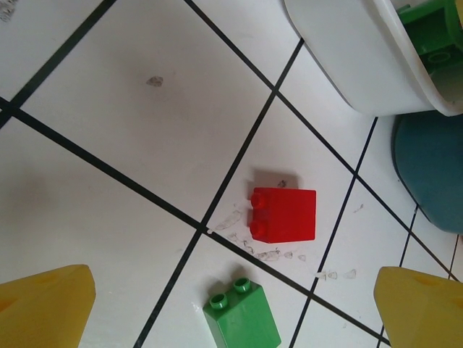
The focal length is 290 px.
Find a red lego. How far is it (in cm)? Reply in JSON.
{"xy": [283, 214], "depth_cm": 16.7}
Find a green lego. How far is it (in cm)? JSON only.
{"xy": [242, 317], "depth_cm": 14.9}
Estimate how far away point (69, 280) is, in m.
0.082
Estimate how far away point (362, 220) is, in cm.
23.2
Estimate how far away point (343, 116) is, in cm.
22.3
